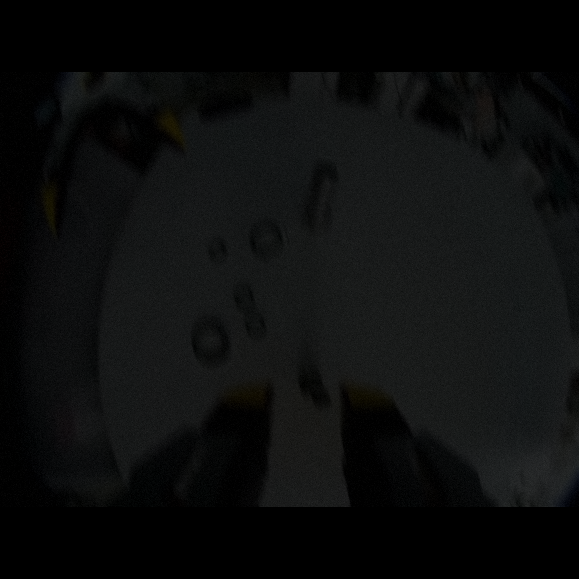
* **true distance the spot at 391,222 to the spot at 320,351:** 159mm
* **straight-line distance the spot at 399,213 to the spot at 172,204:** 269mm
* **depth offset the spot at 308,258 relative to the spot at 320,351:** 25mm
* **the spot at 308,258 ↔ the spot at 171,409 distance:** 187mm
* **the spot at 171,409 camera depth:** 142mm
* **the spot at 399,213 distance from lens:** 208mm
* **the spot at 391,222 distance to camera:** 203mm
